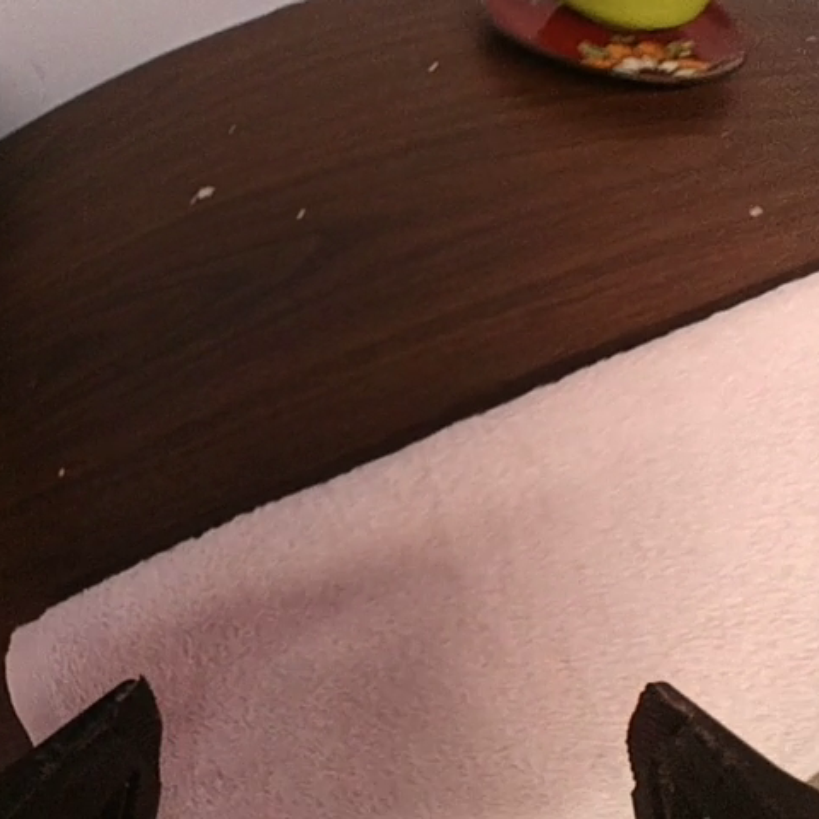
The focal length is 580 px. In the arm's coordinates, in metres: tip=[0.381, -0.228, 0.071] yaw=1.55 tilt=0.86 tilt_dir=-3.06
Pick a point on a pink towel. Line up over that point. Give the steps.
Pink towel: at (429, 635)
Going straight down, the gripper lands at: (419, 705)
Offset right in the image ≈ 0.003 m
Offset up in the image ≈ 0.020 m
Image right, in the arm's axes = (cos(yaw), sin(yaw)) = (cos(1.55), sin(1.55)) = (0.021, 1.000)
Image up, in the arm's axes = (-sin(yaw), cos(yaw)) = (-1.000, 0.021)
Move = offset right × image right + offset up × image up = 0.003 × (0.021, 1.000) + 0.020 × (-1.000, 0.021) = (-0.020, 0.003) m
New position = tip + move = (0.381, -0.228) + (-0.020, 0.003) = (0.361, -0.225) m
Length of the move = √((-0.020)² + 0.003²) = 0.02022 m
Already lined up (within 0.02 m)? 0.02022 ≥ 0.02, so no
